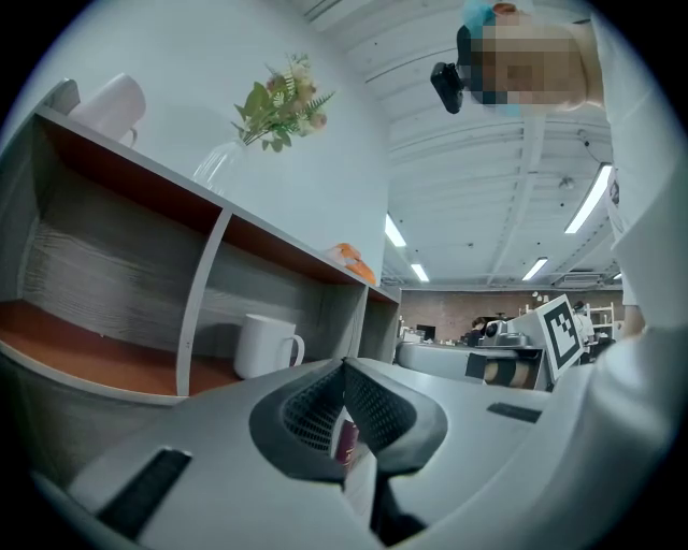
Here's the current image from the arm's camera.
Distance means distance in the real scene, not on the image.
Q: How much is the distance from the spot at pixel (390, 330) to the spot at pixel (426, 306)? No need to be exact. Tell me briefly.
A: 212in
Q: For this image, determine the depth of the spot at pixel (367, 283). No need to be exact. Tell me briefly.
A: Estimated at 15in.
Q: the spot at pixel (380, 239) further from lens than the spot at pixel (426, 306)
Return a boolean.
A: False
Q: The spot at pixel (462, 240) is how far from the camera? No need to be exact. Tell me briefly.
A: About 112in.
